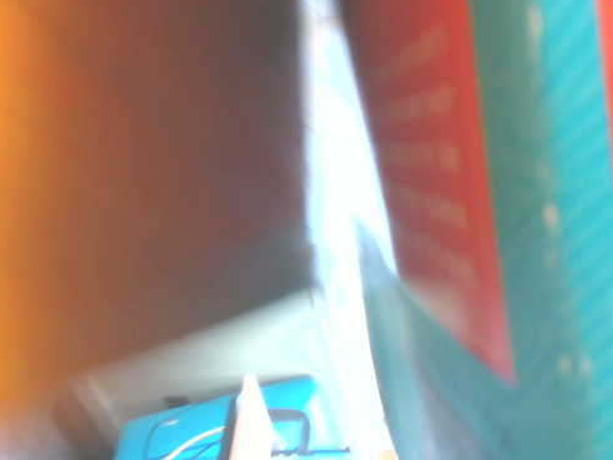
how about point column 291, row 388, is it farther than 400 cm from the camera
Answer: No
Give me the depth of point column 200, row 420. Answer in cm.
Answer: 188.8 cm
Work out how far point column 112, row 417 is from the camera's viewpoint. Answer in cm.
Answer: 211.6 cm
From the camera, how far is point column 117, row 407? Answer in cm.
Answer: 209.8 cm
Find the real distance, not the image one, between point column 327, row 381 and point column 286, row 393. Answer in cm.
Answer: 14.9 cm
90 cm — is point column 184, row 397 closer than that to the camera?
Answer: No
